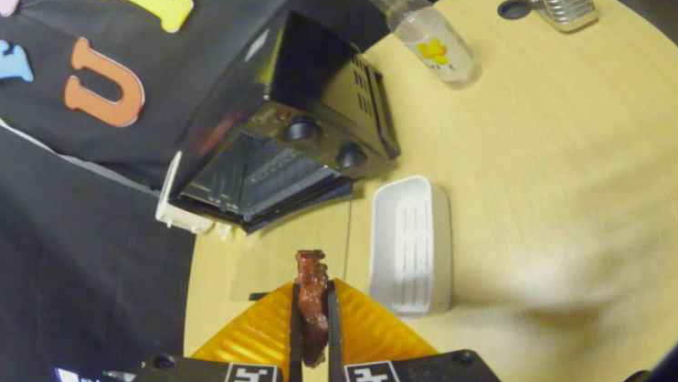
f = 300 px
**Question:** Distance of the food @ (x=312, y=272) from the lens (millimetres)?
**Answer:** About 135 millimetres.

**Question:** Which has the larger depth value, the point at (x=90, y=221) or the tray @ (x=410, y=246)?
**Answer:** The point at (x=90, y=221).

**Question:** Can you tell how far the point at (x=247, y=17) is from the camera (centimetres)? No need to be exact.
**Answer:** About 51 centimetres.

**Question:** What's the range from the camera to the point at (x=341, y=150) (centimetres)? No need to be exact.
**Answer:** About 31 centimetres.

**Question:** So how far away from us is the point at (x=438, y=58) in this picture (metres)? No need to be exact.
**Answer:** About 0.29 metres.

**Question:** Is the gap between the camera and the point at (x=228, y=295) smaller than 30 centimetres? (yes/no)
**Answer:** No.

